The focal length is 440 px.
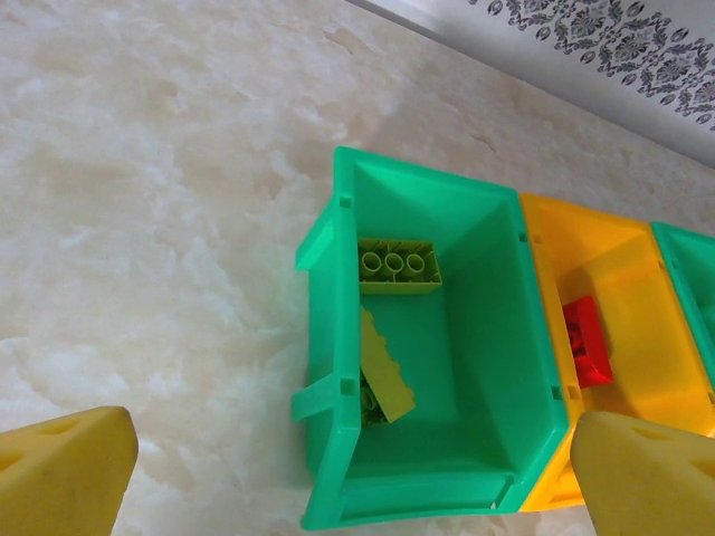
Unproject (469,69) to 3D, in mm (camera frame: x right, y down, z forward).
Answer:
(122, -206, 446)

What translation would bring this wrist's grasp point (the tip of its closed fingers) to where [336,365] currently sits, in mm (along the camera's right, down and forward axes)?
(-6, 4, 88)

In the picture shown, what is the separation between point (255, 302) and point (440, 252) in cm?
13.8

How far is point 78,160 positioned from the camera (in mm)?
256

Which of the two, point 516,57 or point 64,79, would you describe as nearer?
point 64,79

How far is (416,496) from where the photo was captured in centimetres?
21.0

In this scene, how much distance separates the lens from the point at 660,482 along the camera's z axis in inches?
2.74

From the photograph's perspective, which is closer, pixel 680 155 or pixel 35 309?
pixel 35 309

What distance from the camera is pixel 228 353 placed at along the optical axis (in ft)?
0.800

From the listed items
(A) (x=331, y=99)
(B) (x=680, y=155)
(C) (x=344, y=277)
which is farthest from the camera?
(B) (x=680, y=155)

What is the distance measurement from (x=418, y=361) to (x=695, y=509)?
0.729 ft

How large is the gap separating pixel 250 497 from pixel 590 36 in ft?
1.692

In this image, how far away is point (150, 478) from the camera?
0.678 feet

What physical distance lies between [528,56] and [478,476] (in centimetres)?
43.8

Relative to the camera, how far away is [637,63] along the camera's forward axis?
18.28 inches

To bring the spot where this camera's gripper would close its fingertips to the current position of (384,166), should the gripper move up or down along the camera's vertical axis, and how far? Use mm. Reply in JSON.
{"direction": "up", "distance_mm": 90}

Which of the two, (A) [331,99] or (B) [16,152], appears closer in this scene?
(B) [16,152]

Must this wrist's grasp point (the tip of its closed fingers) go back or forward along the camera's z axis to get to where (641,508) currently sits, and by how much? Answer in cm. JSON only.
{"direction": "back", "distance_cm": 2.0}

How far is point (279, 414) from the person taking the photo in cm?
24.1

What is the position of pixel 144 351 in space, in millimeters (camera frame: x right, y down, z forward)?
(-107, 42, 229)

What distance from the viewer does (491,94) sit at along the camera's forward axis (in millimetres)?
442

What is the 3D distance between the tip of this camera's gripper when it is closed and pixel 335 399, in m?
0.084

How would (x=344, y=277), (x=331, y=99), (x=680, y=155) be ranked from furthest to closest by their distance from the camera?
(x=680, y=155), (x=331, y=99), (x=344, y=277)

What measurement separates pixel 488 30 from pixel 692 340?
13.85 inches

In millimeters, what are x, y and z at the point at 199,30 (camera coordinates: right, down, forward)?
(-115, -183, 332)

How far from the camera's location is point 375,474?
21.1 centimetres

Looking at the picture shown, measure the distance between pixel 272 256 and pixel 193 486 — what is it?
0.441 feet
